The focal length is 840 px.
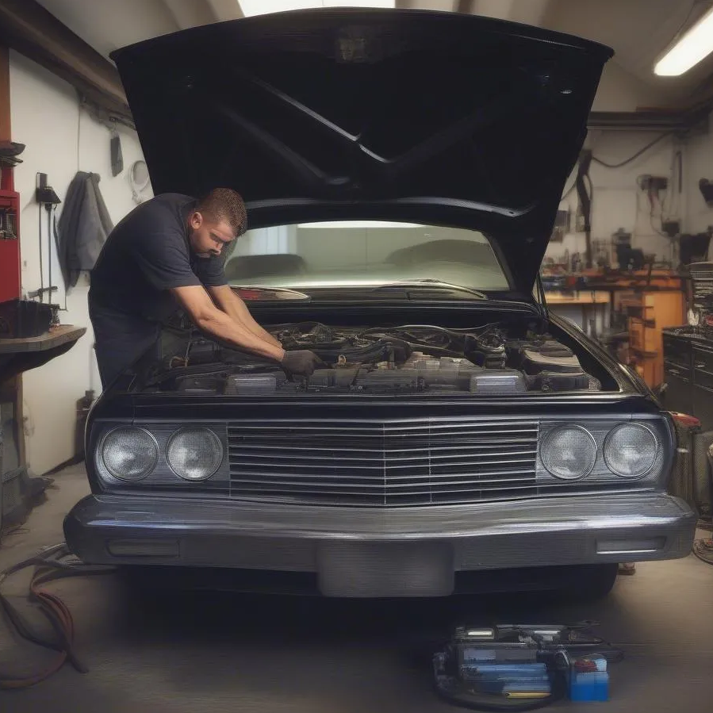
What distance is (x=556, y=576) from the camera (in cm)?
222

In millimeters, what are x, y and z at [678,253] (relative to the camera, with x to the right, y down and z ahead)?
(3249, -1041, 8416)

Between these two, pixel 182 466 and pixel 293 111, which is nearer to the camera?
pixel 182 466

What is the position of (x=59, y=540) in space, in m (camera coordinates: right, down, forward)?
(-1.27, 0.79, 3.60)

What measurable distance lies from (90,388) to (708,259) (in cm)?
545

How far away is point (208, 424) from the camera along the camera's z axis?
2.15 metres

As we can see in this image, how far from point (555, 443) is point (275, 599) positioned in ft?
3.73

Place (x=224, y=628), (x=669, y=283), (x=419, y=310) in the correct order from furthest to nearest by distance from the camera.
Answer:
(x=669, y=283) > (x=419, y=310) > (x=224, y=628)

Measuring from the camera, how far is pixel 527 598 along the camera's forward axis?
2714 mm

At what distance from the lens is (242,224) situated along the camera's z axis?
9.97 feet

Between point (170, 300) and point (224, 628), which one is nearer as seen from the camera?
point (224, 628)

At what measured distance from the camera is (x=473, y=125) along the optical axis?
285 cm

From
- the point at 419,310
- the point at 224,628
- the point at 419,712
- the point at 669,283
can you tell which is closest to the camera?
the point at 419,712

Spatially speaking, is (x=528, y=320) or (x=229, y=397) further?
(x=528, y=320)

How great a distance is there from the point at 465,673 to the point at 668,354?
14.4ft

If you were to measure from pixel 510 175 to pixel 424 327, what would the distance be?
633mm

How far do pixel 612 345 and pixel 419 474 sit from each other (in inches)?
254

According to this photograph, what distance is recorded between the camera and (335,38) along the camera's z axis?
2.49 m

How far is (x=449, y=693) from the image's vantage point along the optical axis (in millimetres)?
2071

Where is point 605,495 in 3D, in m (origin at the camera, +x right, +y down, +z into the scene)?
(0.64, 0.36, 2.16)

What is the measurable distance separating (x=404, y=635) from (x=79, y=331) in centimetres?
255

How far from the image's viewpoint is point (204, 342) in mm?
3009

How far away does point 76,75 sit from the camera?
17.9 ft
